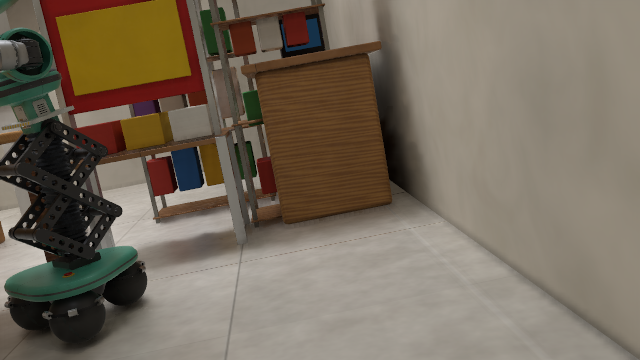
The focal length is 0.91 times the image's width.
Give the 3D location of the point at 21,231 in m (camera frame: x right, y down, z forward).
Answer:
(-1.195, 0.206, 2.334)

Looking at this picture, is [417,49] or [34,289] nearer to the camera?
[34,289]

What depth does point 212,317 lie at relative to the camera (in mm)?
2308

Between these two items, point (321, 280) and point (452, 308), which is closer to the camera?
point (452, 308)

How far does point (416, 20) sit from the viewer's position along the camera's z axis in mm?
2898

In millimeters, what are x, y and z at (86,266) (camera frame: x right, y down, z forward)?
(-967, 358, 2415)

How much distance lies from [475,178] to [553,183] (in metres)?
0.709

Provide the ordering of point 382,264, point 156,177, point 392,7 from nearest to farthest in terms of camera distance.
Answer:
point 382,264, point 392,7, point 156,177

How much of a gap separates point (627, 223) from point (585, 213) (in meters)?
0.193

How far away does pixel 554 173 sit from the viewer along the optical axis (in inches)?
68.76

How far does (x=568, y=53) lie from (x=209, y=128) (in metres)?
2.217

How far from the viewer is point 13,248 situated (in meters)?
4.501

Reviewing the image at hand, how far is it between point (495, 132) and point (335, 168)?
1532mm

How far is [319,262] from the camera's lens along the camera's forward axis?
2.758 m

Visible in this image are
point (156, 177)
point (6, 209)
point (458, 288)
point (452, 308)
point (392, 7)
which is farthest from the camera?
point (6, 209)

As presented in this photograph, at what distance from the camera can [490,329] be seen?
70.38 inches

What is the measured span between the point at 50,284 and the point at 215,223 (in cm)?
184.9

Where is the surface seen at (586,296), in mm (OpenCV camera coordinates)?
(775, 339, 1696)

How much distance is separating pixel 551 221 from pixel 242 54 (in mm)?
2373

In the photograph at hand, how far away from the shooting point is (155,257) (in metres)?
3.420

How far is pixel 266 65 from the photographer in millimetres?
3395

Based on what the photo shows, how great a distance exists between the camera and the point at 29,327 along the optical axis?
2.466 meters

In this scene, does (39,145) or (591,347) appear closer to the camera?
(591,347)
